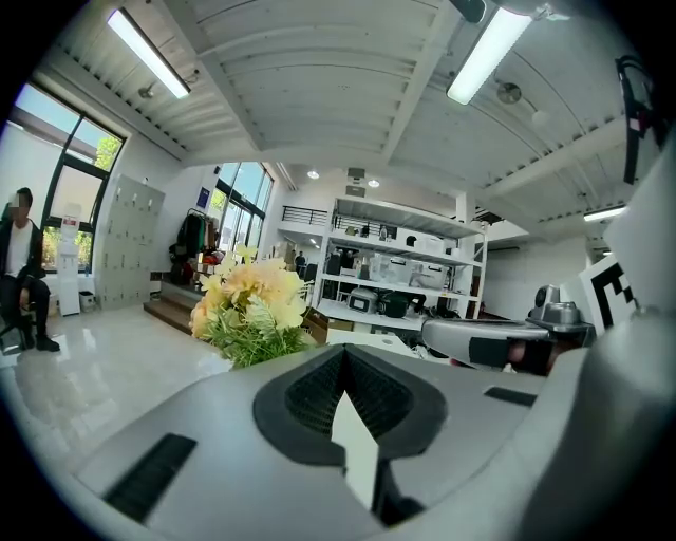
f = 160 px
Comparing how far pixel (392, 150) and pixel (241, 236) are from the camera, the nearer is pixel (392, 150).
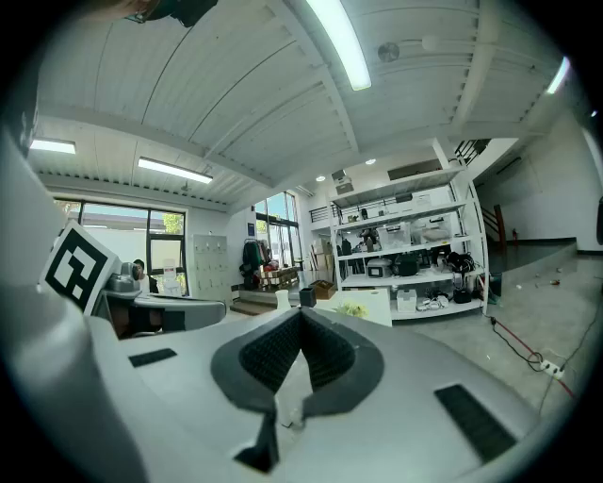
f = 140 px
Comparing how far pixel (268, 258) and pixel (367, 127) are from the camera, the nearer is pixel (367, 127).
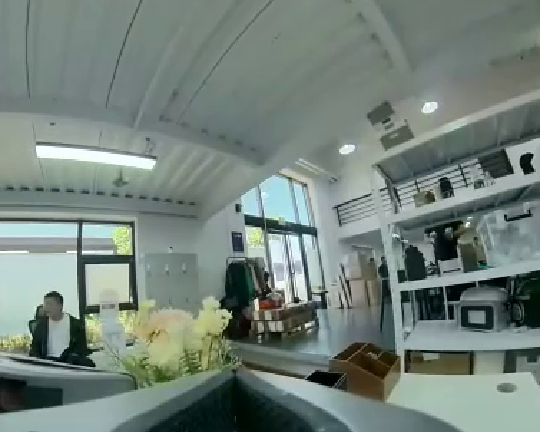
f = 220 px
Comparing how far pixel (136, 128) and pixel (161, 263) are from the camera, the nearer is pixel (136, 128).
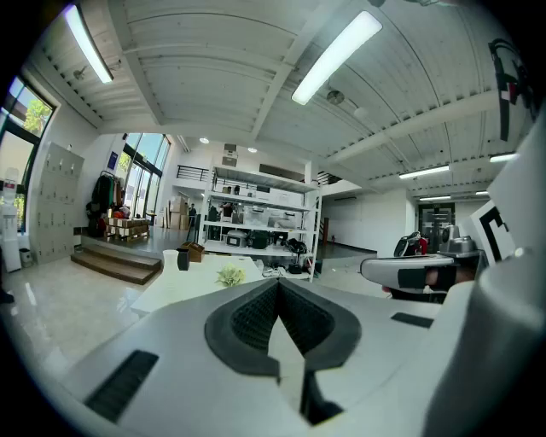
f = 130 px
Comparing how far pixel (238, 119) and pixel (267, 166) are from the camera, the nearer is pixel (238, 119).
